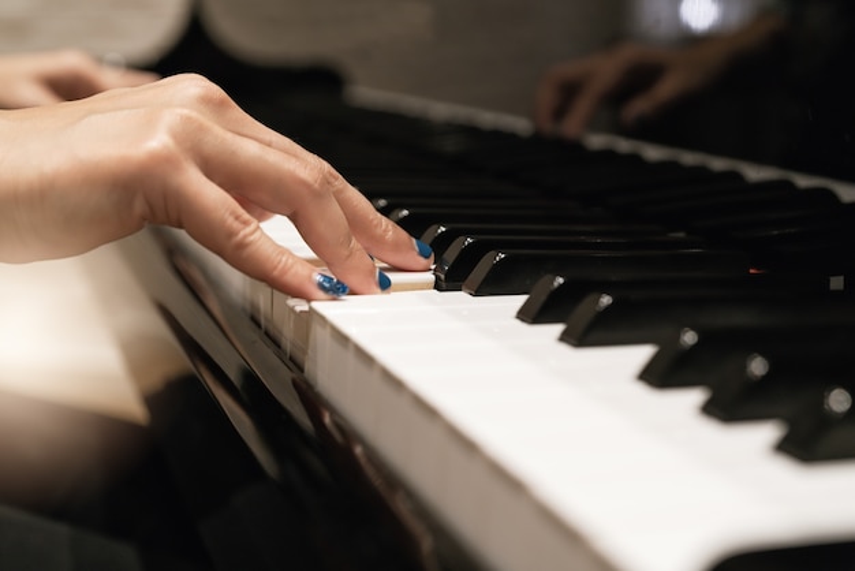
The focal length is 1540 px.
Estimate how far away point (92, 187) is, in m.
0.473
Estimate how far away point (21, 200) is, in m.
0.479
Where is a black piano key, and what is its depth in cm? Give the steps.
Pixel: (577, 290)
Edge pixels: (519, 309), (825, 279)
Span in the image = sqrt((825 - 519)^2 + (309 - 279)^2) = 307 px
True span ≈ 8.5 cm
Depth = focal length * true span / span in the image = 1540 * 8.5 / 307 = 42.6 cm
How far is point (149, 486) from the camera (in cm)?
49.0
